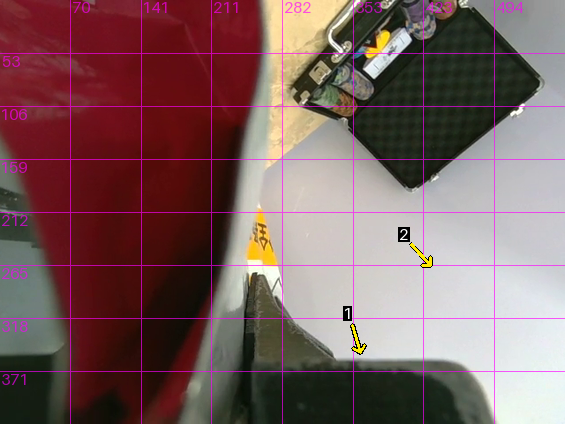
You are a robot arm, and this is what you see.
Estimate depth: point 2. 79.6 centimetres
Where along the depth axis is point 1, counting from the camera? 80.6 centimetres
